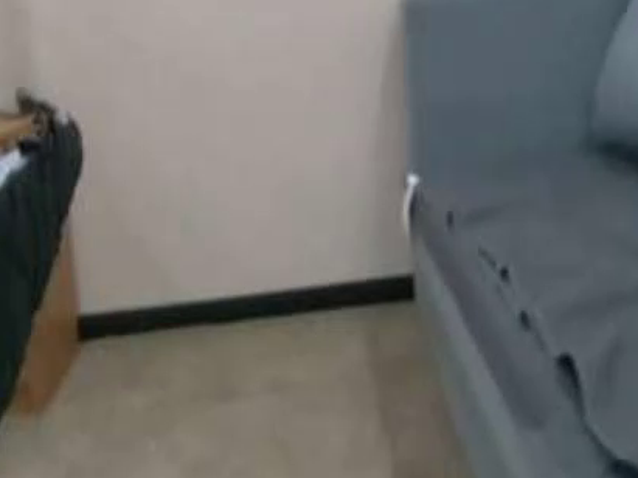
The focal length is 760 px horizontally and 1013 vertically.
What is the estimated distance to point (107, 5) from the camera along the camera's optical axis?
174.9 centimetres

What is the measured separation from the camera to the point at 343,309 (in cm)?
187.1

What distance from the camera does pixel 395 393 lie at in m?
1.491

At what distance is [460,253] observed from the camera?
1.092m

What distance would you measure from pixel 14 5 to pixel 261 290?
0.772 m

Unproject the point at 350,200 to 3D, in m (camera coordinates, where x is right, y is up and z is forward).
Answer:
(0.076, 0.072, 1.839)

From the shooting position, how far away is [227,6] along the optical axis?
5.763 feet

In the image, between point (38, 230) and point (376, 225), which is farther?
point (376, 225)

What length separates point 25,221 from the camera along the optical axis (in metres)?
0.103

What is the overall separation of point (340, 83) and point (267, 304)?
17.52 inches

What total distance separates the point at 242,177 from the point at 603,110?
0.824 m

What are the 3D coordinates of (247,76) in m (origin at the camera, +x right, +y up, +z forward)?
(-0.169, 0.292, 1.784)

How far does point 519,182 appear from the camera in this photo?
1386mm

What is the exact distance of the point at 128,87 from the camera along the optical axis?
5.842 ft

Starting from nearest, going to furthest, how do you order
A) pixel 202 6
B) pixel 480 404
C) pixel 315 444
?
pixel 480 404, pixel 315 444, pixel 202 6

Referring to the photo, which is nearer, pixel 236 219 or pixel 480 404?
pixel 480 404

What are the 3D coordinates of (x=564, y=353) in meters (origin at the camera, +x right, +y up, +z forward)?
(0.240, -0.083, 0.745)

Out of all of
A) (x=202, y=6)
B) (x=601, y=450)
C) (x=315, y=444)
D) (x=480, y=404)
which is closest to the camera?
(x=601, y=450)

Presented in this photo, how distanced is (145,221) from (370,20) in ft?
2.130

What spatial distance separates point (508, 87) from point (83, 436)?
1.024 m

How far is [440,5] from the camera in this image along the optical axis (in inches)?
64.27

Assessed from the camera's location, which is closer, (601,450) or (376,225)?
(601,450)

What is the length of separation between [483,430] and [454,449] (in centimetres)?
37.0
